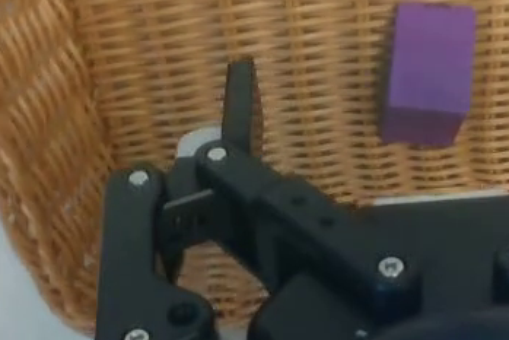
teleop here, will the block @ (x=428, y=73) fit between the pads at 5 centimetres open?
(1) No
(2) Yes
2
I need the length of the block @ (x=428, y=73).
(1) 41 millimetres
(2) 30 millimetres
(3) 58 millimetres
3
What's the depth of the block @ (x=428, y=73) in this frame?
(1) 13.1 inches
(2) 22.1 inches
1
